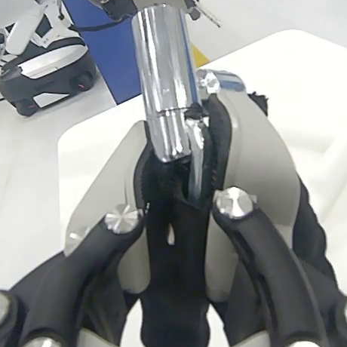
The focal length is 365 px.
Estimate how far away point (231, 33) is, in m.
2.766
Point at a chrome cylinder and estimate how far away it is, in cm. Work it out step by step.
Pixel: (162, 81)
Edges: (141, 87), (195, 78)
Size in the image = √((195 - 141)² + (87 - 78)²) = 55 px
Real size ≈ 1.7 cm
Depth = focal length · real size / size in the image = 365 · 1.7 / 55 = 11.3 cm
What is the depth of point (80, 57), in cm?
276.0
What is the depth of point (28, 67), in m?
2.790
